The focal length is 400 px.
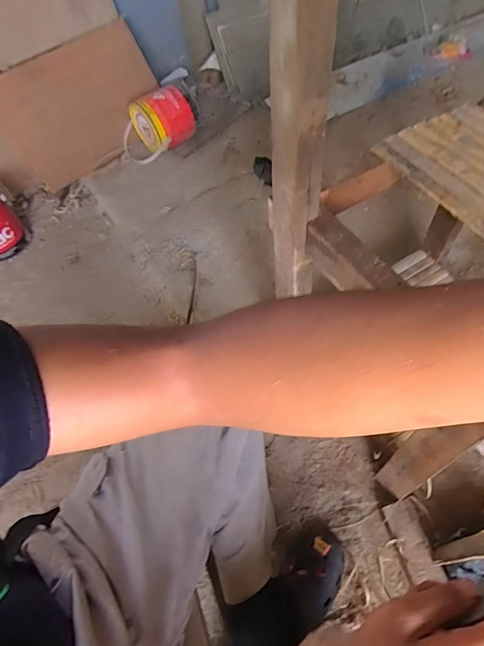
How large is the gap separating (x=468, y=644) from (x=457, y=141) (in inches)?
25.44

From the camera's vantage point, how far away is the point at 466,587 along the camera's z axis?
264mm

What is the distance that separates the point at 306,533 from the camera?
0.715 meters

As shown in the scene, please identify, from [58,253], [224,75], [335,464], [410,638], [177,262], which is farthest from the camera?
[224,75]

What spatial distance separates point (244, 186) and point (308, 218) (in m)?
0.724

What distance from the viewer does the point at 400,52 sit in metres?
1.506

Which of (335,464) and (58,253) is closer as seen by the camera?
(335,464)

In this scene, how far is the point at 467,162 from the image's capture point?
59.2cm

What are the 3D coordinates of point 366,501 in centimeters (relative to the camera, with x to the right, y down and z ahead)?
(23.7, 33.8, 71.8)

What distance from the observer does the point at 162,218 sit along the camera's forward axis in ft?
3.985

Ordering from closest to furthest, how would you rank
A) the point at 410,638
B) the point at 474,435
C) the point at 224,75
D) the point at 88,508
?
the point at 410,638 → the point at 474,435 → the point at 88,508 → the point at 224,75

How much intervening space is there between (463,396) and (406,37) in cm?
193.1

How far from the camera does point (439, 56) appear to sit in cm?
146.5

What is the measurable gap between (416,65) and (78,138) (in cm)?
121.0

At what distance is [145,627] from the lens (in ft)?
1.387

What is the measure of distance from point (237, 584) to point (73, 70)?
1357 millimetres

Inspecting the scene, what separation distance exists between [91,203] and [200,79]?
618 millimetres

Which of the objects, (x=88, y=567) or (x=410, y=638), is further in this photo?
(x=88, y=567)

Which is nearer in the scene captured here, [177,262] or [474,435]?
[474,435]

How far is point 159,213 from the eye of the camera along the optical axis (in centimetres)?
122.4

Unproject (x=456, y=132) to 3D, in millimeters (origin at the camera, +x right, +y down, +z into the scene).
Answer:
(343, -300, 616)

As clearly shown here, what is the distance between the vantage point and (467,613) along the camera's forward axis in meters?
0.252

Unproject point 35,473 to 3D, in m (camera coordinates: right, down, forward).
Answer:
(-0.425, 0.319, 0.876)
